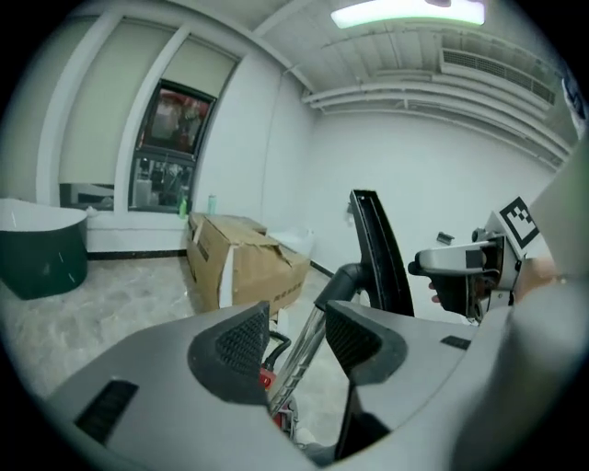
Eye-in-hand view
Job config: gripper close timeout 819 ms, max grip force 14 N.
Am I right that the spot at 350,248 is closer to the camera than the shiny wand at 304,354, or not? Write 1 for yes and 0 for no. 0
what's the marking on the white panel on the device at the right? It has a black-and-white square fiducial-style pattern.
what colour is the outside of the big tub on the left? Dark green
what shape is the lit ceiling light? It's a long, narrow strip.
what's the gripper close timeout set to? 819 ms
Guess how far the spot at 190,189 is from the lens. 1.36 m
